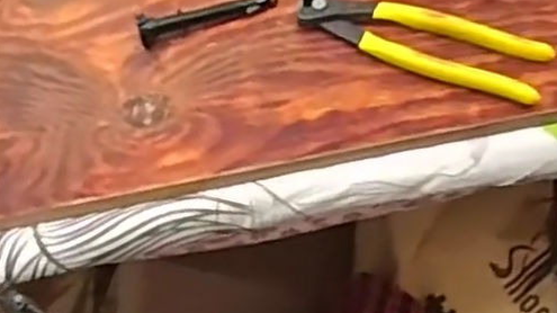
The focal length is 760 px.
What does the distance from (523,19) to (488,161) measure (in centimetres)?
10.2

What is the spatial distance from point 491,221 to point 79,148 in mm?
430

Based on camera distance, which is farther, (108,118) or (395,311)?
(395,311)

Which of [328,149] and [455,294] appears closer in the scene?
[328,149]

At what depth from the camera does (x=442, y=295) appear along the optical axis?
0.730 meters

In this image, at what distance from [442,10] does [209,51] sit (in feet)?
0.517

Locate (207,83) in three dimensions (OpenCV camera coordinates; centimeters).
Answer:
(-4.6, -4.7, 49.5)

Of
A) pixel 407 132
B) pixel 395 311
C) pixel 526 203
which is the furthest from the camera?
pixel 526 203

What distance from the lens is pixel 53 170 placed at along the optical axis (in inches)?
18.28

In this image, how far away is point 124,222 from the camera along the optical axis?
46.0 centimetres

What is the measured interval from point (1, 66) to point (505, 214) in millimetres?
488

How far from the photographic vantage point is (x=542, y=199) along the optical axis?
78.1cm

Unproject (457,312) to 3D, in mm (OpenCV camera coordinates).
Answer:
(172, 149, 725)

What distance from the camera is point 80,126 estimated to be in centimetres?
48.0

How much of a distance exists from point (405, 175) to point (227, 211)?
0.110 meters

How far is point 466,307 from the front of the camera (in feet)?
2.379

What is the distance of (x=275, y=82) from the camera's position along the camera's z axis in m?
0.488

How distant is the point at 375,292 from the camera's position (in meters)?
0.700

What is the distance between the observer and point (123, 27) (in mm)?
524

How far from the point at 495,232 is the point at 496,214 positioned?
0.075 ft

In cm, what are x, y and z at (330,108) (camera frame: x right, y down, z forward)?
(3.2, -3.0, 46.9)

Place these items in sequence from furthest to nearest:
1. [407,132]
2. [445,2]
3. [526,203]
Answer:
1. [526,203]
2. [445,2]
3. [407,132]
